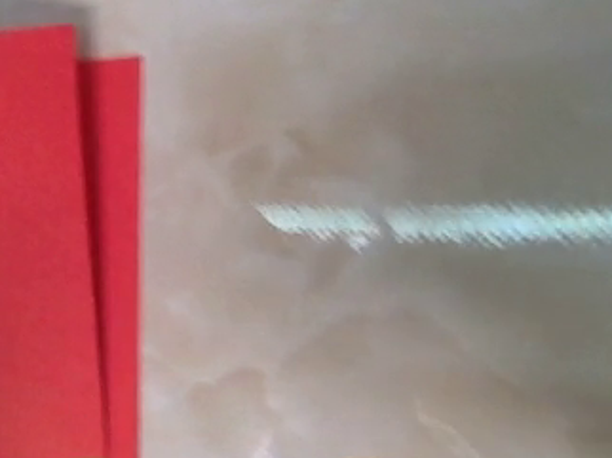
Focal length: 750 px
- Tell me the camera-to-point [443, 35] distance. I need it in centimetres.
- 11.4 centimeters
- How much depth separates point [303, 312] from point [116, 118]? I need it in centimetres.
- 2.1 centimeters
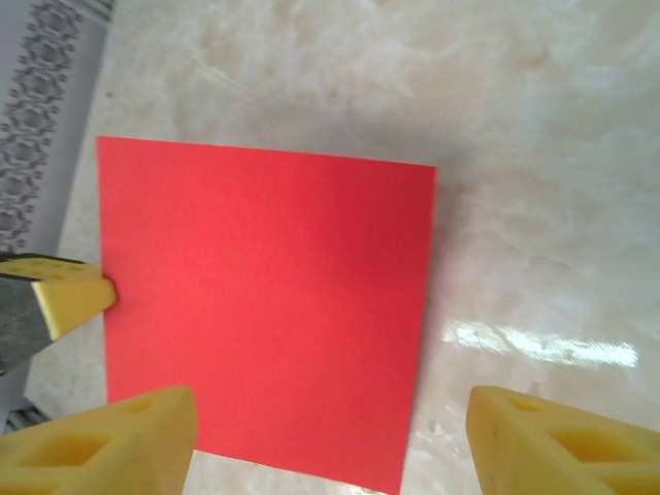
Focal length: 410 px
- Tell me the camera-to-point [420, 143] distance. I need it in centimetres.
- 26.8 centimeters
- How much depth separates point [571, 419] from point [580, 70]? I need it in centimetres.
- 14.3 centimeters
